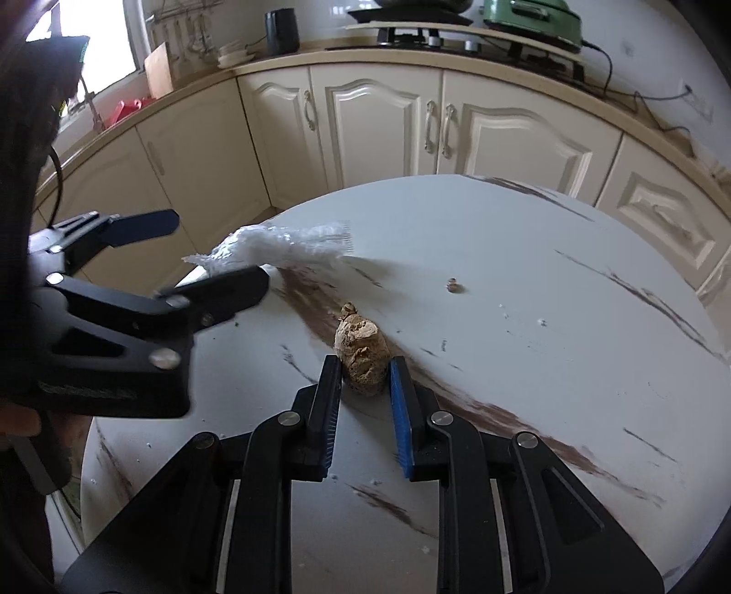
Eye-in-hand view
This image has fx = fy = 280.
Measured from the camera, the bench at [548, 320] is 14.0cm away.
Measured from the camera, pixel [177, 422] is 11.5cm away.
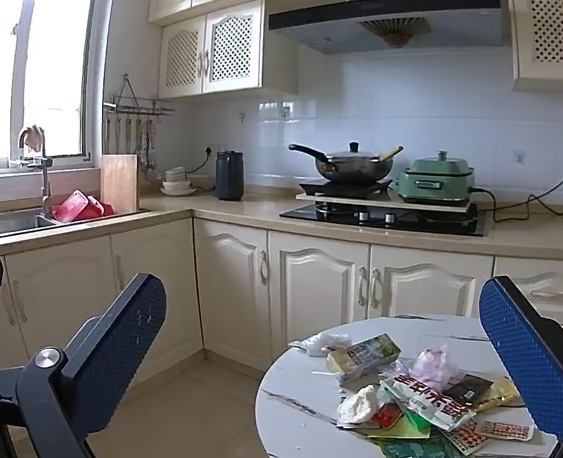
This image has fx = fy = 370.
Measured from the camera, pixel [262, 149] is 208.8cm away.
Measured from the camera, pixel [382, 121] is 167.7cm away.
